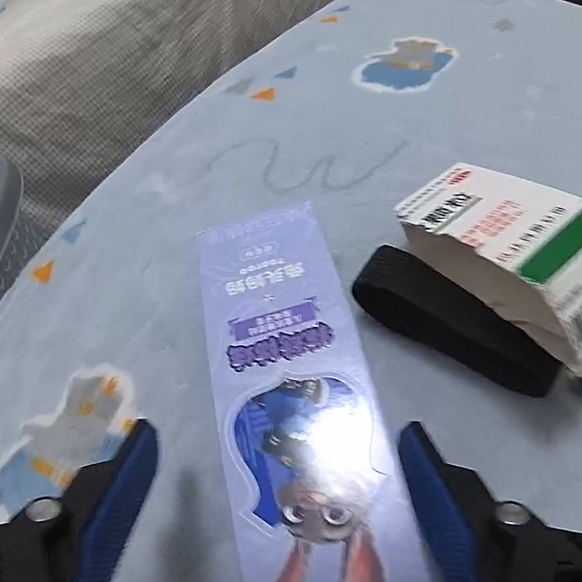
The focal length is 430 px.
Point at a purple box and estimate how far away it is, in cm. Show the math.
Position in the image: (312, 429)
Edge pixels: (223, 470), (390, 446)
Size in pixels = sqrt((390 - 223)**2 + (470 - 446)**2) = 169 px
Actual size ~ 4.2 cm
Depth = focal length * actual size / size in pixels = 430 * 4.2 / 169 = 10.7 cm
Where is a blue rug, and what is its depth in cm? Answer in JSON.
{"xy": [521, 82], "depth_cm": 20.6}
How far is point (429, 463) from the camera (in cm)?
9.1
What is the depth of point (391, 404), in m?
0.134
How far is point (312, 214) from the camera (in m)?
0.142
